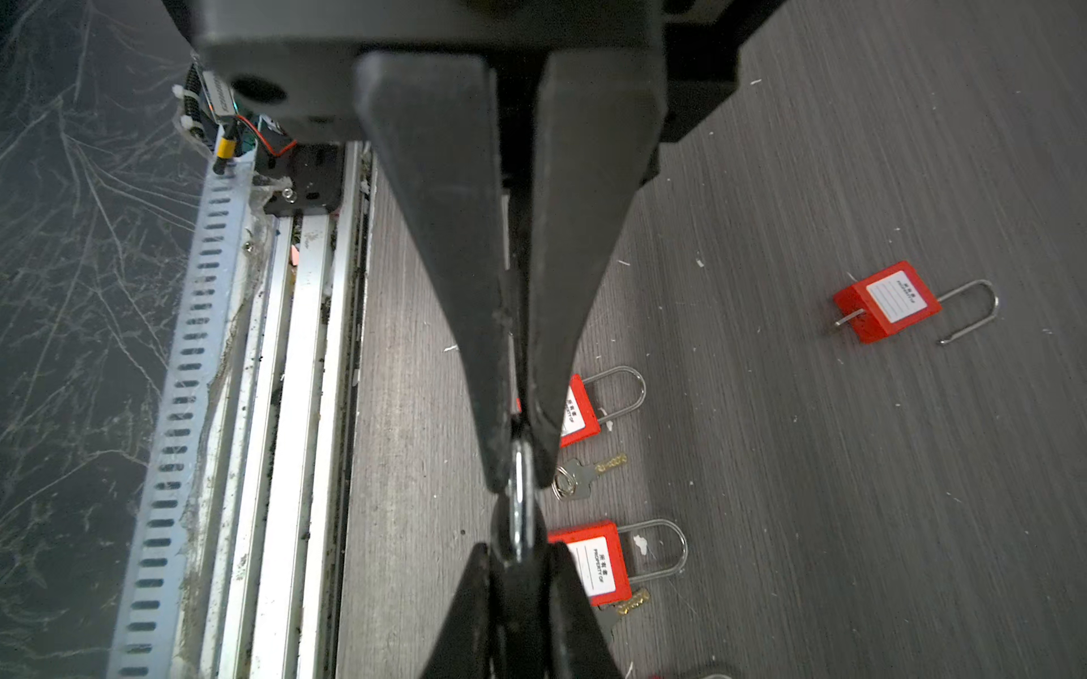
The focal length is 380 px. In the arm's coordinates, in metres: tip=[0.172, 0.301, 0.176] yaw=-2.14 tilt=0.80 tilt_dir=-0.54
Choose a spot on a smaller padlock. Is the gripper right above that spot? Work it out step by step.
Smaller padlock: at (594, 545)
Where the gripper would land: (523, 512)
Gap right in the image ≈ 0.043 m
Gap up in the image ≈ -0.017 m
Image right, in the arm's axes = (cos(yaw), sin(yaw)) = (cos(-2.14), sin(-2.14)) = (-0.539, -0.842)
Image up, in the arm's axes = (-sin(yaw), cos(yaw)) = (0.842, -0.539)
Move = gap right · image right + gap up · image up = 0.043 · (-0.539, -0.842) + (-0.017) · (0.842, -0.539) = (-0.037, -0.027) m
Target = tip + move = (0.172, 0.301) + (-0.037, -0.027) = (0.135, 0.274) m
Distance to move = √((-0.037)² + (-0.027)²) = 0.046 m
Lined up (within 0.02 m)? 0.046 ≥ 0.02, so no
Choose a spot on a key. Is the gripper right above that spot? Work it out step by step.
Key: at (575, 475)
Where the gripper would land: (523, 512)
Gap right in the image ≈ 0.035 m
Gap up in the image ≈ 0.021 m
Image right, in the arm's axes = (cos(yaw), sin(yaw)) = (cos(-2.14), sin(-2.14)) = (-0.539, -0.842)
Image up, in the arm's axes = (-sin(yaw), cos(yaw)) = (0.842, -0.539)
Move = gap right · image right + gap up · image up = 0.035 · (-0.539, -0.842) + 0.021 · (0.842, -0.539) = (-0.001, -0.041) m
Target = tip + move = (0.172, 0.301) + (-0.001, -0.041) = (0.171, 0.260) m
Distance to move = √((-0.001)² + (-0.041)²) = 0.041 m
Lined up (within 0.02 m)? 0.041 ≥ 0.02, so no
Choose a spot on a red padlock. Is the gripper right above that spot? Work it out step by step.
Red padlock: at (892, 300)
Where the gripper would land: (523, 512)
Gap right in the image ≈ 0.250 m
Gap up in the image ≈ 0.125 m
Image right, in the arm's axes = (cos(yaw), sin(yaw)) = (cos(-2.14), sin(-2.14)) = (-0.539, -0.842)
Image up, in the arm's axes = (-sin(yaw), cos(yaw)) = (0.842, -0.539)
Move = gap right · image right + gap up · image up = 0.250 · (-0.539, -0.842) + 0.125 · (0.842, -0.539) = (-0.030, -0.278) m
Target = tip + move = (0.172, 0.301) + (-0.030, -0.278) = (0.142, 0.023) m
Distance to move = √((-0.030)² + (-0.278)²) = 0.280 m
Lined up (within 0.02 m)? 0.280 ≥ 0.02, so no
